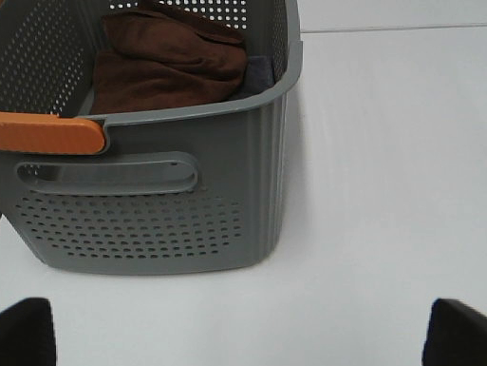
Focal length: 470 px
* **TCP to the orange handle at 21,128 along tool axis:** 0.159 m
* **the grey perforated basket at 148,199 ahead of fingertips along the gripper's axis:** 0.201 m
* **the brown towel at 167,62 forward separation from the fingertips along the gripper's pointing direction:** 0.441 m
